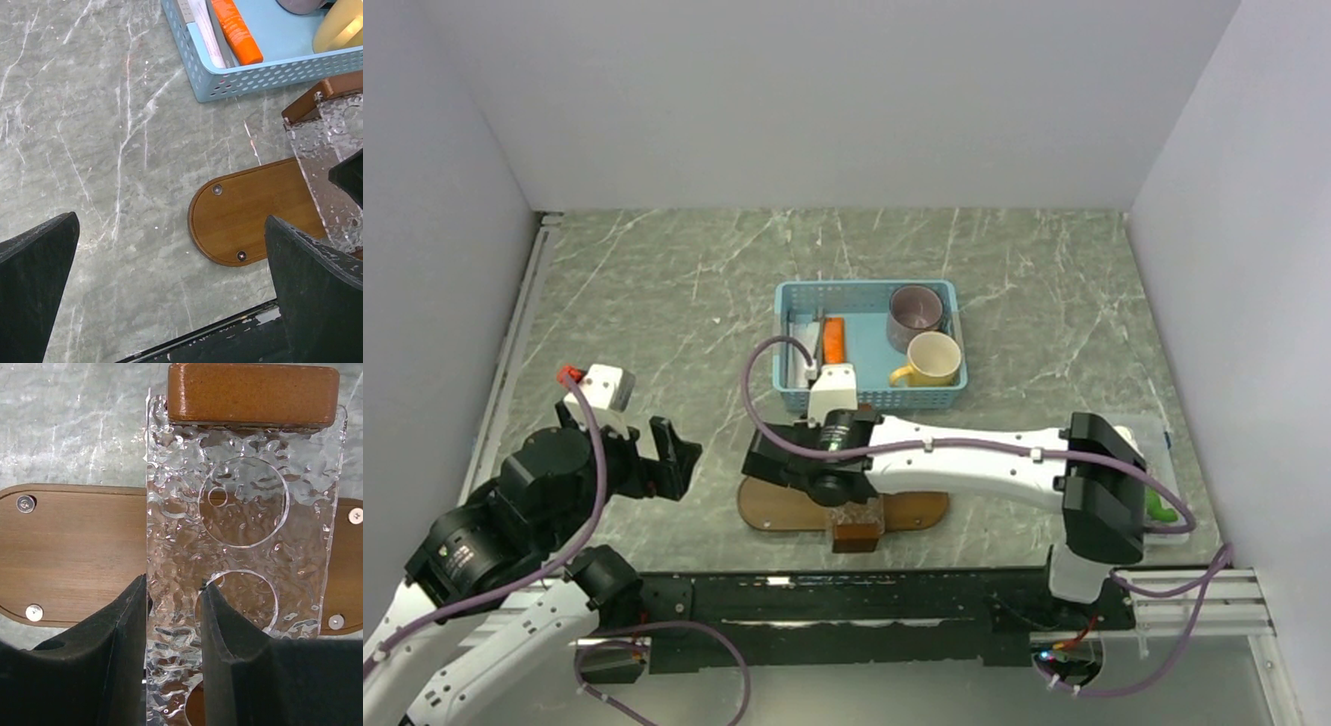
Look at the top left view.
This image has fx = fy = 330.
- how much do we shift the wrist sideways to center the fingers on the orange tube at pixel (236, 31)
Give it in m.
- right: 0.071m
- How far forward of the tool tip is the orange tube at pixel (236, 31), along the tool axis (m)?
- 0.340m
